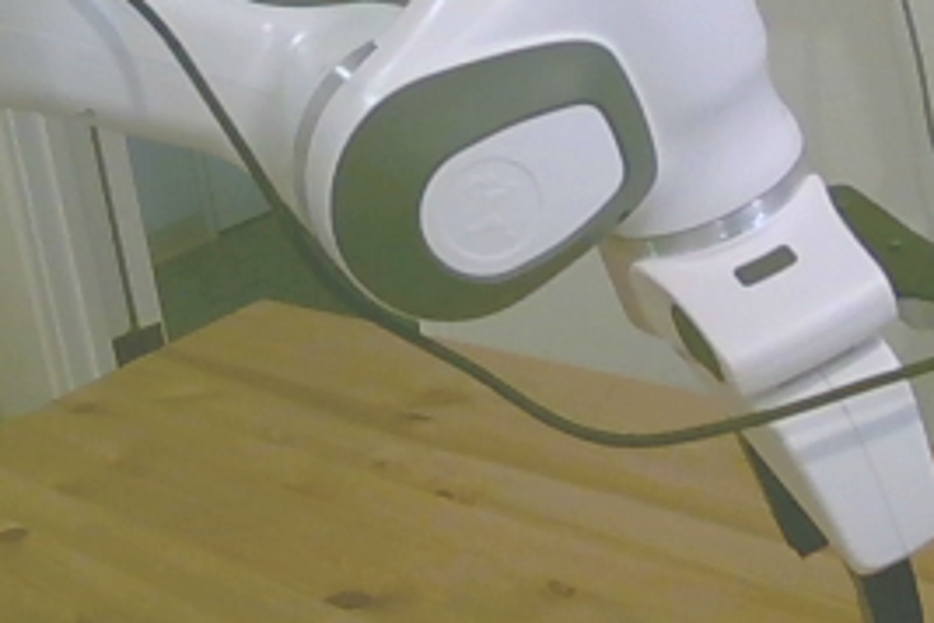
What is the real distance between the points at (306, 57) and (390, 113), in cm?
9.2
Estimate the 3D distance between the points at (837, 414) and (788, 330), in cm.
3.3
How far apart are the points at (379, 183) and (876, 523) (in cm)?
20.2
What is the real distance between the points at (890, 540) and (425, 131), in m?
0.210
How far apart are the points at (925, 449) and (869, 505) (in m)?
0.026
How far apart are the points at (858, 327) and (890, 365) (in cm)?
1.9
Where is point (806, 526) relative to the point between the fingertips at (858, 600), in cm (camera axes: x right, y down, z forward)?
-1.5, -2.3, 3.2
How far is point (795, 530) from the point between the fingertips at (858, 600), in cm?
4.3
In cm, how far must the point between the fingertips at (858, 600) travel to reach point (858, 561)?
14.6
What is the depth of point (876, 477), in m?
0.456
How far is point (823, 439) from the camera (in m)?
0.452
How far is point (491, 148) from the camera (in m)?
0.429
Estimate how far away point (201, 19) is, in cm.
51.6
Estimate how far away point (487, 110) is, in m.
0.427
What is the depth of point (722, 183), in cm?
47.6
